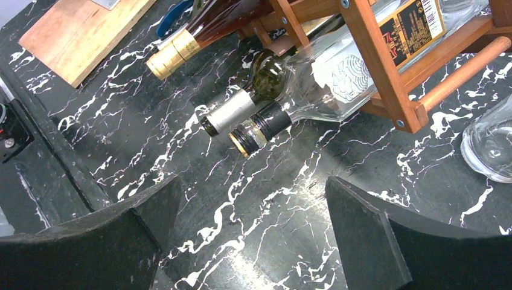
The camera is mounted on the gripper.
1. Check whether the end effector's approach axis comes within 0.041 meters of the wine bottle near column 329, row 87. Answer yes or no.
no
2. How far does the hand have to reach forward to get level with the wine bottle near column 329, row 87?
about 0.097 meters
